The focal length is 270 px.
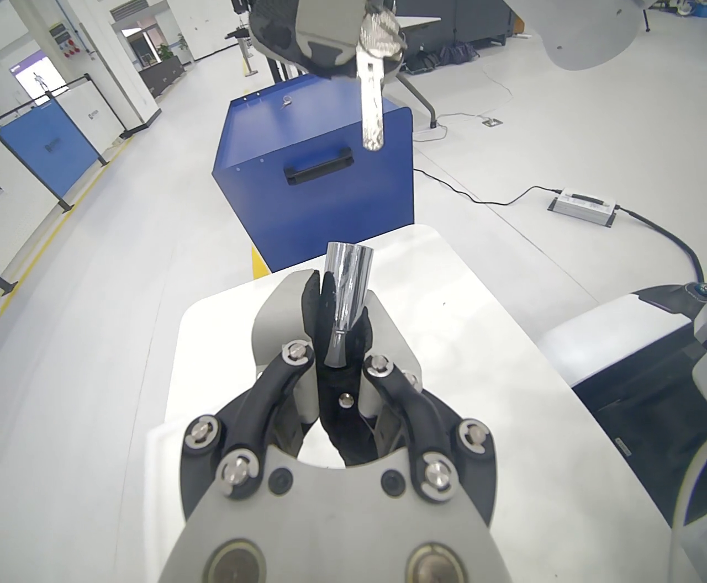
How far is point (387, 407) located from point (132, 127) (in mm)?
6531

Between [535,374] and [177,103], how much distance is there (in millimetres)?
7004

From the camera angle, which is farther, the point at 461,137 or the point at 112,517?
the point at 461,137

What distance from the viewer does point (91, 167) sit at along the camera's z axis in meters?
3.754

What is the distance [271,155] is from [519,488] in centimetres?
63.7

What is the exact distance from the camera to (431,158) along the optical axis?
196.0cm

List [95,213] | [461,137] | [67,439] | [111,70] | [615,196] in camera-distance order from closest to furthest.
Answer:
[67,439] < [615,196] < [461,137] < [95,213] < [111,70]

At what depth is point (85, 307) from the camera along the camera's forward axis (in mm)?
1725

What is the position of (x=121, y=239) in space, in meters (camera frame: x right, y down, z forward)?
(-1.879, -0.492, 2.212)

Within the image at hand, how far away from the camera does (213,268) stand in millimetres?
1673

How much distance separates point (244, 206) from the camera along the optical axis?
1.835 ft

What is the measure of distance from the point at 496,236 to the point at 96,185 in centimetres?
468.1

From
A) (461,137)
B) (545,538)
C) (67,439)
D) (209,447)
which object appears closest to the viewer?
(209,447)

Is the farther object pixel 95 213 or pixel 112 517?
pixel 95 213

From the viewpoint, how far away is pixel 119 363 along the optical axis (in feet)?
4.405

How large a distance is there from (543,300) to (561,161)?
1188mm

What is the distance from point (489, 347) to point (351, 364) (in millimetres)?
364

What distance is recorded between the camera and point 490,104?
91.34 inches

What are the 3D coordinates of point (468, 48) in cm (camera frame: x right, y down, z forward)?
(170.0, -323.6, 322.0)

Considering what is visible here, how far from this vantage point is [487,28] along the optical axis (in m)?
3.193

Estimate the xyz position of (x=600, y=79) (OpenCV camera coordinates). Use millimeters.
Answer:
(2482, -2043, 2189)

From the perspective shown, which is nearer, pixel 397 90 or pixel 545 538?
pixel 545 538

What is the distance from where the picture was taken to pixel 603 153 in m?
1.572
